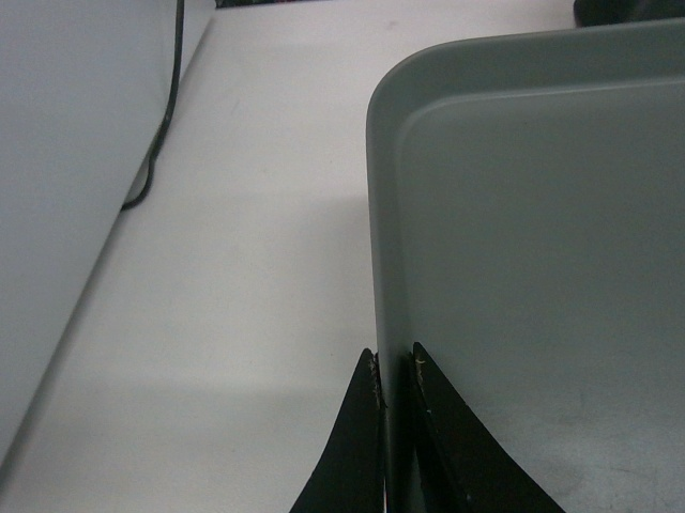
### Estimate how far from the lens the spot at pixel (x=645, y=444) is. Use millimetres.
Approx. 91 millimetres

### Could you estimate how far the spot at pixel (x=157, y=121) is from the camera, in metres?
Approx. 0.269 metres

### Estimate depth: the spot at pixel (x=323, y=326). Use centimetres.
Approx. 20.0 centimetres

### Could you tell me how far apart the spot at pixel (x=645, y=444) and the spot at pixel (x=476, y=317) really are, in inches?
Approx. 1.7 inches

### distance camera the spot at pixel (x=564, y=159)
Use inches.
Approx. 5.1 inches

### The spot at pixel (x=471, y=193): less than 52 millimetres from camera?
No

